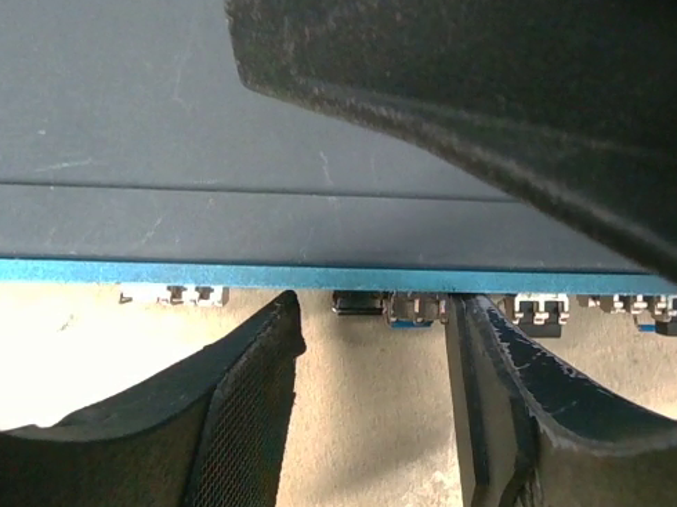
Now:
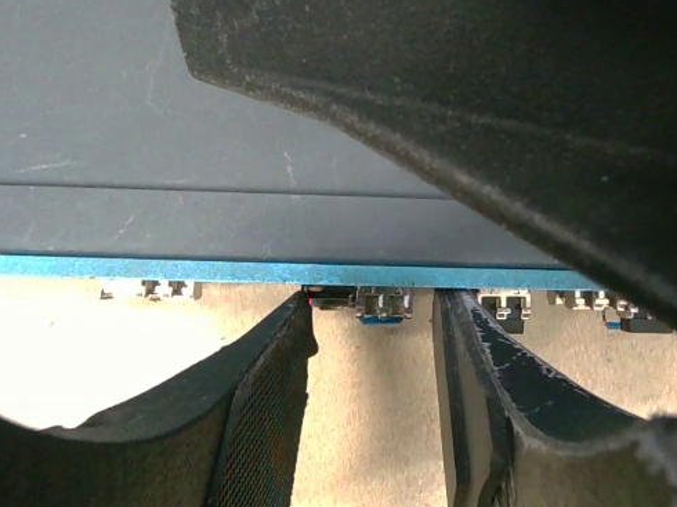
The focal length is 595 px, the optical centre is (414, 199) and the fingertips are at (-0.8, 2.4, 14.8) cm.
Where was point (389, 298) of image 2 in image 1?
[424, 303]
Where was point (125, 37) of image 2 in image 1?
[150, 28]
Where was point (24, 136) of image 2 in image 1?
[43, 132]
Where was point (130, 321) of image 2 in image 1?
[145, 327]
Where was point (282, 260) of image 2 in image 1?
[318, 264]
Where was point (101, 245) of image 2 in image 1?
[127, 249]
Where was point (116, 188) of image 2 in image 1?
[142, 189]
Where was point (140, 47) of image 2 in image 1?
[168, 38]
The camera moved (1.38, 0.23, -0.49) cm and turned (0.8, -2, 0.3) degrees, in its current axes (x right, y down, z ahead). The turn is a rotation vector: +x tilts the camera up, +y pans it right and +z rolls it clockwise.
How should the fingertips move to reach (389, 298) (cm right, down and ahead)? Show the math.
In image 1: (424, 303)
Lens distortion: small
With the camera's turn undone = (424, 303) rotated by (-0.8, 2, -0.3) degrees = (445, 312)
Parallax in x = 445 − 389 = 56 px
Pixels from centre = 445 − 414 = 31 px
Depth = (focal length × move right − pixels from centre × move ahead) / parallax = (595 × 1.38 − 31 × (-0.49)) / 56 = (821.1 − (-15.19)) / 56 = 836.29 / 56 = 14.9 cm
Right of the camera = (x − centre x) × depth / focal length = (389 − 414) × 14.9 / 595 = -0.6 cm
Down from the camera = (y − centre y) × depth / focal length = (298 − 199) × 14.9 / 595 = 2.5 cm
From the fingertips = (right, down, depth) − fingertips = (-0.6, 2.5, 14.9) − (-0.8, 2.4, 14.8) = (0.2, 0.1, 0.1) cm
Between the fingers? yes
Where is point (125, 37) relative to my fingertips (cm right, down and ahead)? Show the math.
In image 1: (150, 28)
Lens distortion: small
With the camera's turn undone = (150, 28) rotated by (-0.8, 2, -0.3) degrees = (175, 41)
Parallax in x = 175 − 125 = 50 px
Pixels from centre = 175 − 414 = -239 px
Depth = (focal length × move right − pixels from centre × move ahead) / parallax = (595 × 1.38 − (-239) × (-0.49)) / 50 = (821.1 − 117.11) / 50 = 703.99 / 50 = 14.1 cm
Right of the camera = (x − centre x) × depth / focal length = (125 − 414) × 14.1 / 595 = -6.8 cm
Down from the camera = (y − centre y) × depth / focal length = (37 − 199) × 14.1 / 595 = -3.8 cm
From the fingertips = (right, down, depth) − fingertips = (-6.8, -3.8, 14.1) − (-0.8, 2.4, 14.8) = (-6.0, -6.2, -0.7) cm
Between the fingers? no
